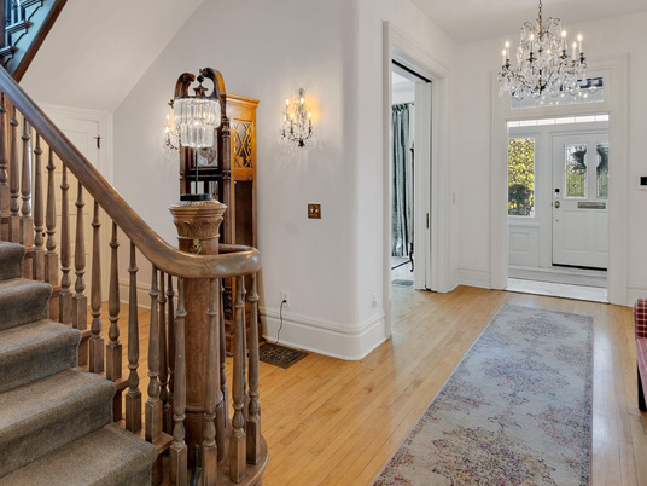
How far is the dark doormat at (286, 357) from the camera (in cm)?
344.1
